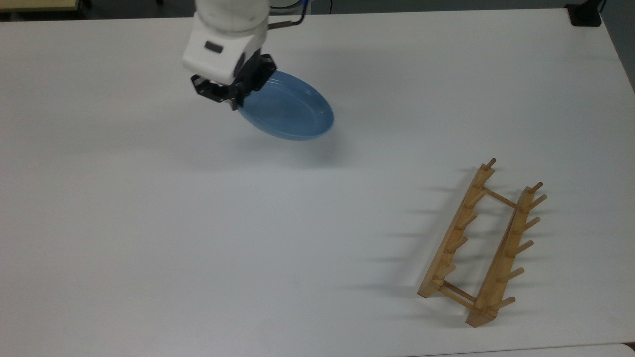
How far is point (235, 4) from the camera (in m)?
0.480
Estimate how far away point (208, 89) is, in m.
0.654
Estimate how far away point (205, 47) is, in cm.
52.8
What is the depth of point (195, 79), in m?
0.648
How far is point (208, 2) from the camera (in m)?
0.491
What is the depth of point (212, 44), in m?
0.528
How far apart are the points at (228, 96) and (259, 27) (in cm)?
18.2
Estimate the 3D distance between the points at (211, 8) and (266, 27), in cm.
8.4
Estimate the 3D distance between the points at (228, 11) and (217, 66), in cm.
6.5
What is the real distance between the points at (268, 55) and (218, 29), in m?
0.169
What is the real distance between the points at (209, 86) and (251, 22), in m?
0.166
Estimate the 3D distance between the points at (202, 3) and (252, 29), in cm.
6.2
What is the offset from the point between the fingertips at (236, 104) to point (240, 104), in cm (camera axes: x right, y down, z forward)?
0.9, 0.3, -1.1
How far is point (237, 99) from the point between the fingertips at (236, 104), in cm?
1.5
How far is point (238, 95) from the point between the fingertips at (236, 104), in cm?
2.9
